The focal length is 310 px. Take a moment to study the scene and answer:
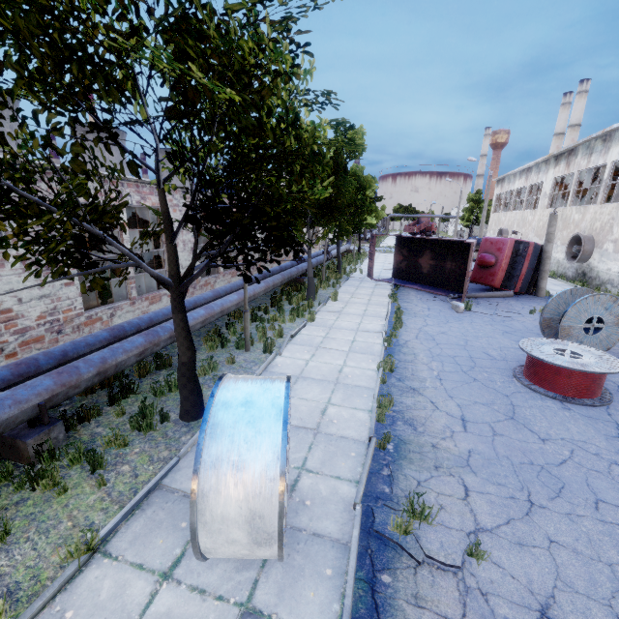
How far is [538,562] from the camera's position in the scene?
383 centimetres

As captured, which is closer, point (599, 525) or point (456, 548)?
point (456, 548)

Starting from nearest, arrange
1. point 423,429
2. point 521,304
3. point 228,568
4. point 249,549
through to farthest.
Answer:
point 249,549
point 228,568
point 423,429
point 521,304

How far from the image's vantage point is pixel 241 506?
2.98m

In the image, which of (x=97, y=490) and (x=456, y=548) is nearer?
(x=456, y=548)

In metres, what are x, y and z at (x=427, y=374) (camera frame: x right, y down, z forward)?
(3.23, 1.78, 8.45)

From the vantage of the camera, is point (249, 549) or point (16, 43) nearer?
point (249, 549)

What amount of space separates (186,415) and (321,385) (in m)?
3.19

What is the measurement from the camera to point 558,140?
239 feet

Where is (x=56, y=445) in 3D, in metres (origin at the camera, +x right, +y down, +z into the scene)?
(-4.38, 2.35, 5.36)

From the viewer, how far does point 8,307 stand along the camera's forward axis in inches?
287

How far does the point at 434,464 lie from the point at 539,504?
4.85ft

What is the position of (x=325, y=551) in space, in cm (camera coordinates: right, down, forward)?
(20, 304, 389)

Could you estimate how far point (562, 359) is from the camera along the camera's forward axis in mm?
7535

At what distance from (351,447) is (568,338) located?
853 centimetres

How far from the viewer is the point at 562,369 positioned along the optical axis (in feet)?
24.3

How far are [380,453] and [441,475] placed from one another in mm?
1021

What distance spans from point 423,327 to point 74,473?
11152 millimetres

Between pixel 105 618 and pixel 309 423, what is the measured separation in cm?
384

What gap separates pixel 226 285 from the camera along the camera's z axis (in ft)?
41.4

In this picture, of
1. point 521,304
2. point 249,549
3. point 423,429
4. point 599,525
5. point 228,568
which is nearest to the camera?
point 249,549

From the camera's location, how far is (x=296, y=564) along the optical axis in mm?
3738

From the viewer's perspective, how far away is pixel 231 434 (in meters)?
3.17
